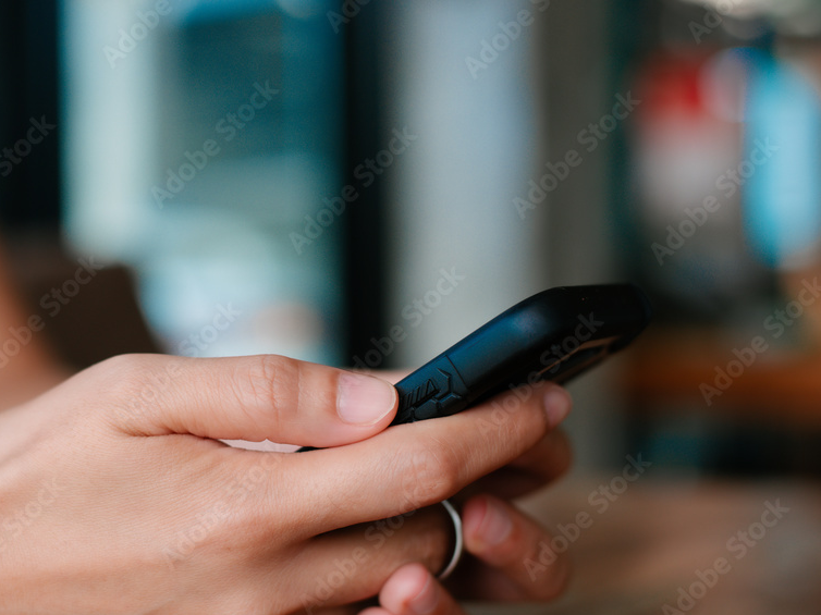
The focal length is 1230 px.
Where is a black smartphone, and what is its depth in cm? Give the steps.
Pixel: (525, 347)
Edge pixels: (399, 402), (645, 297)
Size in the image = √((645 − 399)² + (402 − 297)²) = 267 px
Physical size ≈ 6.3 cm
Depth = focal length × physical size ÷ size in the image = 1230 × 6.3 ÷ 267 = 29.0 cm
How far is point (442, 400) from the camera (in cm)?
30.1
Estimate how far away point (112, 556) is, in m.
0.299
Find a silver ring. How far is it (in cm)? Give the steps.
Pixel: (457, 540)
Edge pixels: (450, 574), (451, 503)
Size in the image = √((451 − 450)² + (574 − 503)²) = 71 px
Physical size ≈ 2.0 cm
Depth = focal length × physical size ÷ size in the image = 1230 × 2.0 ÷ 71 = 34.6 cm
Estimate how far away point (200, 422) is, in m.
0.301
